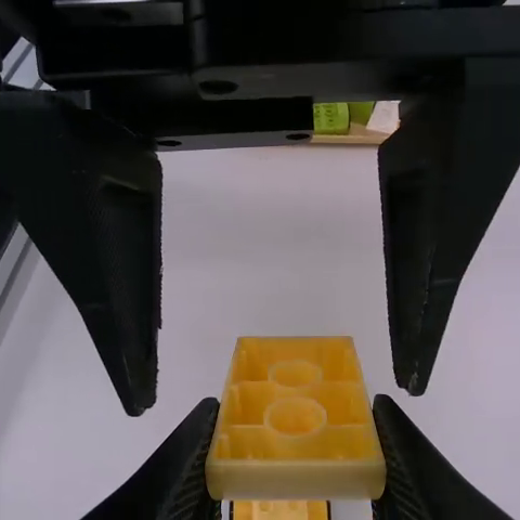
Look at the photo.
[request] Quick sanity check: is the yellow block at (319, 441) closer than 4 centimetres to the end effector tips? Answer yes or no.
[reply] yes
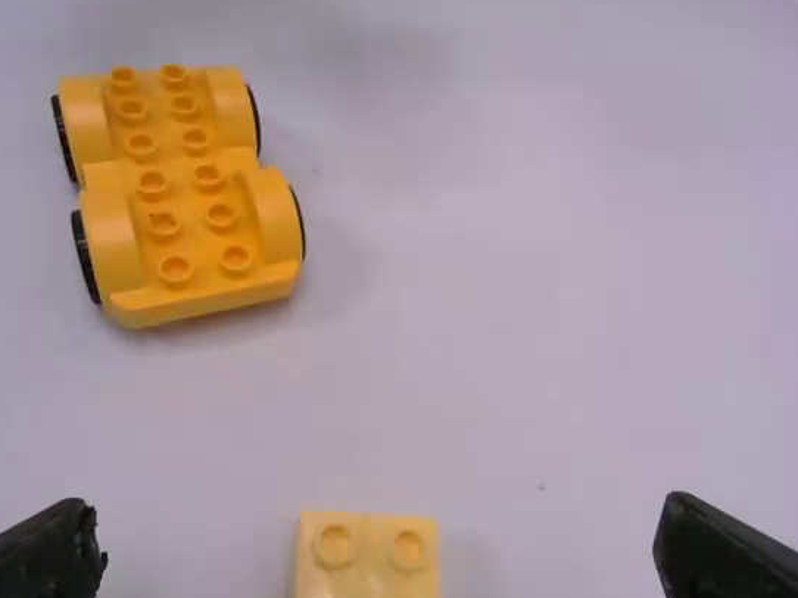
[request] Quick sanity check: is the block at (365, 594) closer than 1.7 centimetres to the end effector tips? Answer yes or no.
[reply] no
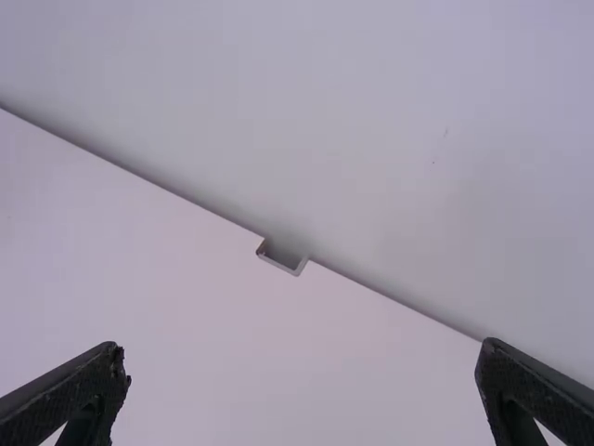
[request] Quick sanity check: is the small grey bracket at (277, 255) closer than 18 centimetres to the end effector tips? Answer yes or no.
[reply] no
